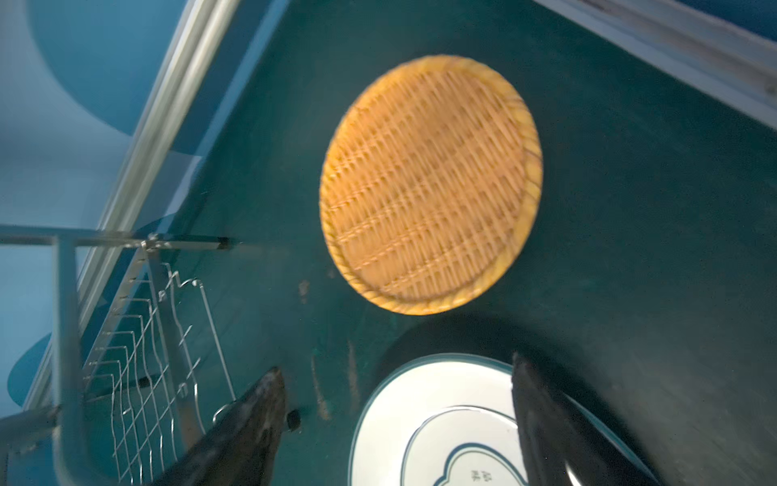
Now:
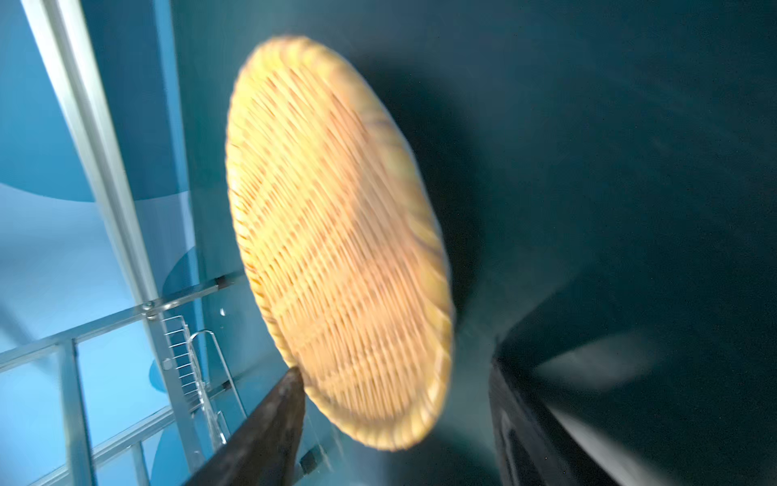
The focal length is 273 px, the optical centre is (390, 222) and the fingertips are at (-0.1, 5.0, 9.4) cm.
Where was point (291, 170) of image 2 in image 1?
[405, 132]
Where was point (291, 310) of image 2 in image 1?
[360, 237]
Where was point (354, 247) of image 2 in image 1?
[451, 180]
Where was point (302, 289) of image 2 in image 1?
[379, 219]
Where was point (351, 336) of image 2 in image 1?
[428, 245]
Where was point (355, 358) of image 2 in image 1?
[429, 259]
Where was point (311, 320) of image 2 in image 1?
[381, 243]
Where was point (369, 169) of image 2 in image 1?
[493, 127]
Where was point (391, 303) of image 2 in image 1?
[483, 207]
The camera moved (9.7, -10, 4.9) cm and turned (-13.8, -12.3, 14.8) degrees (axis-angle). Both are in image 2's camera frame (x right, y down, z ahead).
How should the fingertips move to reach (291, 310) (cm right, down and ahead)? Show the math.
In image 1: (360, 237)
Lens distortion: small
Without the rotation = (360, 237) rotated by (13.8, 12.3, -14.8) degrees = (415, 171)
Disparity in y = 171 − 310 = -139 px
Pixels from centre = 171 − 222 = -51 px
Depth = (focal length × move down − pixels from centre × move ahead) ÷ disparity = (273 × (-10) − (-51) × 4.9) ÷ (-139) = (-2730 − (-249.9)) ÷ (-139) = -2480.1 ÷ (-139) = 17.8 cm
Right of the camera ≈ -6.5 cm
Down from the camera ≈ 5.4 cm
From the fingertips = (right, down, depth) − fingertips = (-6.5, 5.4, 17.8) − (-0.1, 5.0, 9.4) = (-6.4, 0.4, 8.4) cm
Between the fingers? no
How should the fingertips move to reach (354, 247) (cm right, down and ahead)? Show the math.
In image 1: (451, 180)
Lens distortion: small
Without the rotation = (451, 180) rotated by (13.8, 12.3, -14.8) degrees = (500, 78)
Disparity in y = 78 − 247 = -169 px
Pixels from centre = 78 − 222 = -144 px
Depth = (focal length × move down − pixels from centre × move ahead) ÷ disparity = (273 × (-10) − (-144) × 4.9) ÷ (-169) = (-2730 − (-705.6)) ÷ (-169) = -2024.4 ÷ (-169) = 12.0 cm
Right of the camera = (x − centre x) × depth ÷ focal length = (354 − 390) × 12.0 ÷ 273 = -1.6 cm
Down from the camera = (y − centre y) × depth ÷ focal length = (247 − 222) × 12.0 ÷ 273 = 1.1 cm
From the fingertips = (right, down, depth) − fingertips = (-1.6, 1.1, 12.0) − (-0.1, 5.0, 9.4) = (-1.5, -3.9, 2.6) cm
Between the fingers? no
